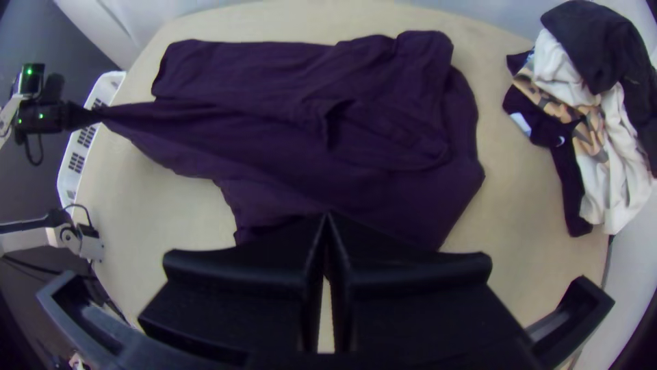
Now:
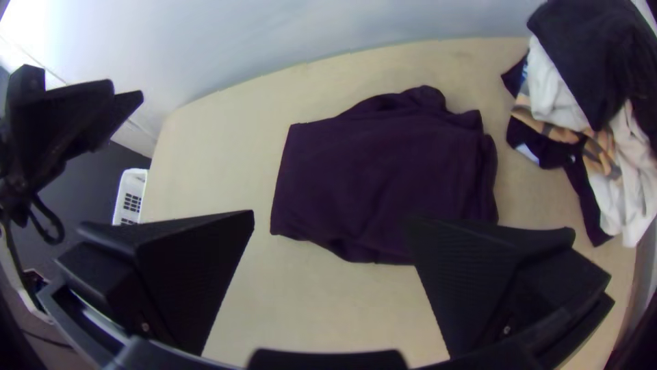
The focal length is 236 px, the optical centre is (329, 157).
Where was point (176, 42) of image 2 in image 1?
out of view
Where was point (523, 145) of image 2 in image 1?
[518, 113]
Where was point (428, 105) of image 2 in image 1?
[439, 46]
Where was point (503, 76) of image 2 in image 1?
[508, 57]
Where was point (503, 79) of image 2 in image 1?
[507, 59]
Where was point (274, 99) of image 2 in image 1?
[283, 18]
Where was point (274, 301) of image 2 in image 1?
[224, 212]
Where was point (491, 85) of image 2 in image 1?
[495, 60]
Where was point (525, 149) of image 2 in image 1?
[519, 117]
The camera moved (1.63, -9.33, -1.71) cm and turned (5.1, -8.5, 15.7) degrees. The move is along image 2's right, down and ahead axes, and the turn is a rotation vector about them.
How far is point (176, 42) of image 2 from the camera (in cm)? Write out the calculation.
In image 1: out of view, so can't triangulate
Depth ≈ 42.7 cm
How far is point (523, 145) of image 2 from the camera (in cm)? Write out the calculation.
In image 1: (518, 113)
Lens distortion: too large to triangulate
Depth ≈ 21.7 cm
